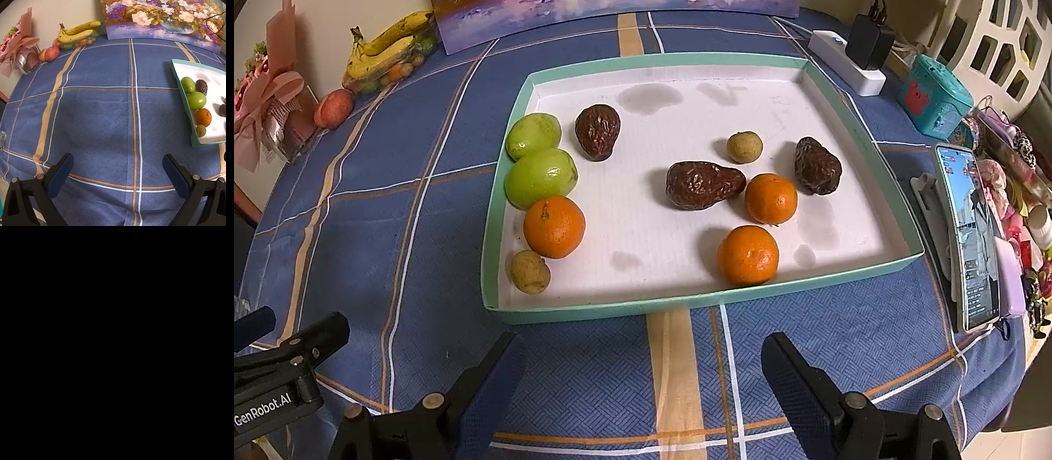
### Work out how much farther the blue checked tablecloth seen at [97, 113] lies from the camera than the spot at pixel [161, 198] does. Report lengths in inches.
approximately 3.9 inches

### Relative to the camera, is the spot at pixel [78, 117] nearer than the spot at pixel [28, 90]?
yes

### Guess how far the spot at pixel [26, 101] is from the lens. Report lengths in inches.
approximately 12.0 inches

